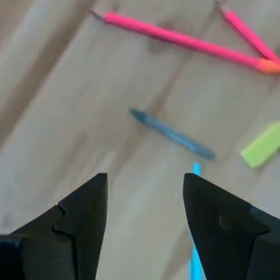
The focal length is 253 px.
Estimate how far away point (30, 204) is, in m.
0.224
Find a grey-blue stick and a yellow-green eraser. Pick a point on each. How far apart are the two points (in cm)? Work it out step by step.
Grey-blue stick: at (172, 136), depth ~ 23.2 cm
Yellow-green eraser: at (265, 144), depth ~ 24.4 cm
Offset across the image ~ 9.4 cm
Depth offset = 24.4 - 23.2 = 1.2 cm
Distance = sqrt(offset across the image**2 + depth offset**2) = sqrt(9.4**2 + 1.2**2) = 9.5 cm
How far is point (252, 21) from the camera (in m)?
0.235
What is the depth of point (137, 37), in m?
0.223
